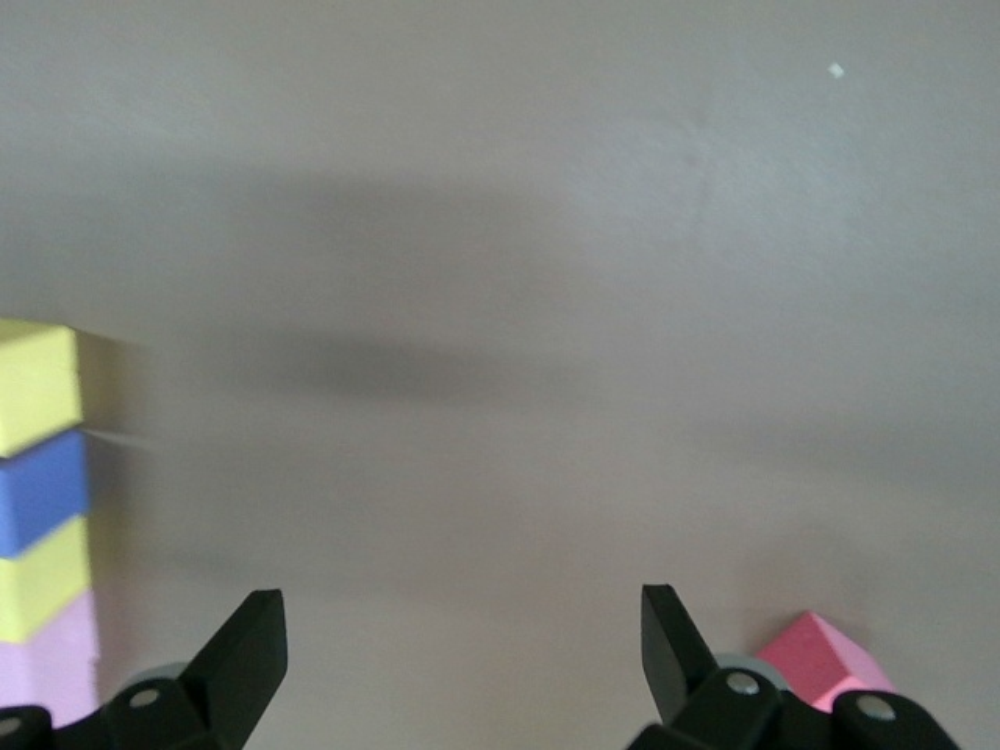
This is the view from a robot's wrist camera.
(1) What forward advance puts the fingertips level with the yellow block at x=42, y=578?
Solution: 21.6 cm
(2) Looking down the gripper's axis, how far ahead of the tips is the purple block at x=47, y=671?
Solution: 22.6 cm
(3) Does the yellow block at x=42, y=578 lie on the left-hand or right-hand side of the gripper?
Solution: left
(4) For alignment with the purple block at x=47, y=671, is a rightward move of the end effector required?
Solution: no
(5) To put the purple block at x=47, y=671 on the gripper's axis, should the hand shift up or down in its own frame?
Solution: down
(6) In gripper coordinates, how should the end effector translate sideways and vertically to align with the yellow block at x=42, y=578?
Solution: 28.4 cm to the left, then 9.5 cm down
